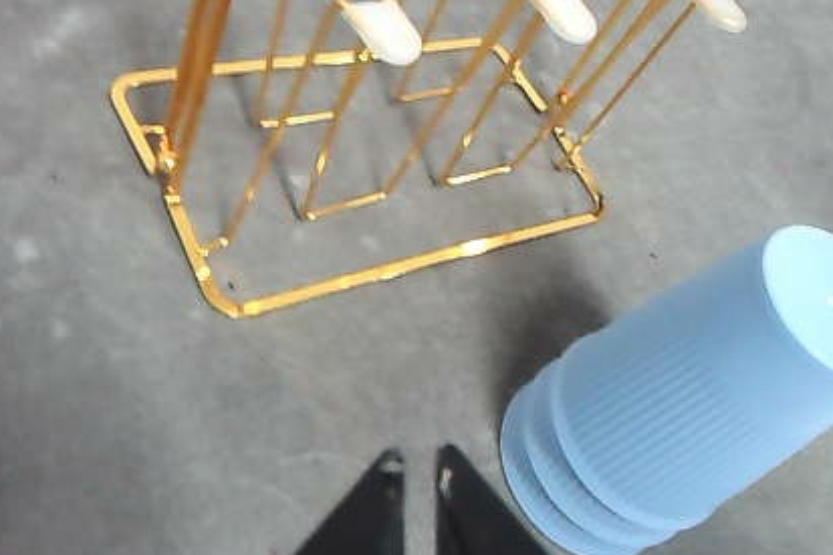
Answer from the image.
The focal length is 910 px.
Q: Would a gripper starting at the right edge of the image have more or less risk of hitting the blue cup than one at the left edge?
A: More
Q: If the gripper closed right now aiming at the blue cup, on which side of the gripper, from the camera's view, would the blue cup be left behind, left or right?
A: Right
